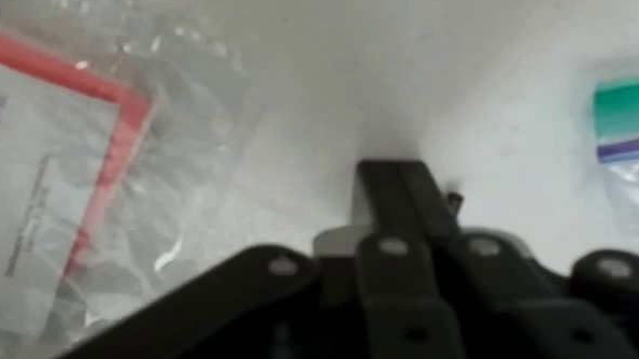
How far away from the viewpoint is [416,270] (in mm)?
122

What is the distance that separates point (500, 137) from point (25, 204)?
0.324 ft

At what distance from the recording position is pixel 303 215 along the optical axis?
175mm

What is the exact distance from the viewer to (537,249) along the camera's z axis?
0.613 ft

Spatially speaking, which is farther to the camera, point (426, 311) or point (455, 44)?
point (455, 44)

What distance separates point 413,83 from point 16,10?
0.078 metres

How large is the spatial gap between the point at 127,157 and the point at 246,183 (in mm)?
27

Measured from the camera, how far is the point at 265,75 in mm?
155

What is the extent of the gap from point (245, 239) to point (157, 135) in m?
0.034

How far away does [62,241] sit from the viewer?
0.524 feet

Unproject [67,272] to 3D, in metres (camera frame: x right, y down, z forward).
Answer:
(-0.053, 0.020, 0.164)

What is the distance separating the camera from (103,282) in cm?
16.8

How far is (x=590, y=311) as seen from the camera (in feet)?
0.353

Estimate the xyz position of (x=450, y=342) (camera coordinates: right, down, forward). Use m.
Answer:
(0.016, 0.020, 0.099)

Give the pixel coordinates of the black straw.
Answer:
(456, 201)

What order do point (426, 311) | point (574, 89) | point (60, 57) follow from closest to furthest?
point (426, 311), point (60, 57), point (574, 89)

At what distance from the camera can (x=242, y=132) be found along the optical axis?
0.529ft
